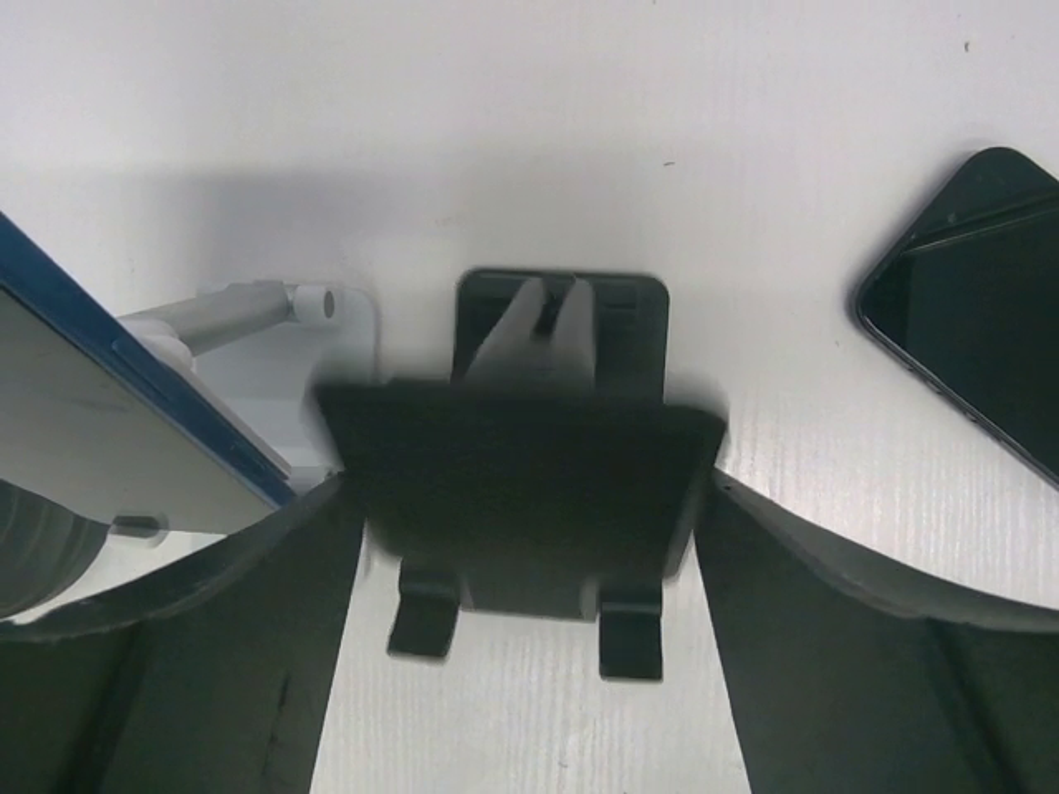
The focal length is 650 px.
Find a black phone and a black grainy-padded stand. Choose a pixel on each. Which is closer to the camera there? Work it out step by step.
Black phone: pixel (962, 301), depth ≈ 20.5 cm
Black grainy-padded stand: pixel (531, 487), depth ≈ 12.3 cm
Comparison: 12.3 < 20.5
Closer: black grainy-padded stand
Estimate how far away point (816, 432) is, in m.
0.218
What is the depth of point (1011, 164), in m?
0.202
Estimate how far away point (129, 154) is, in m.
0.238
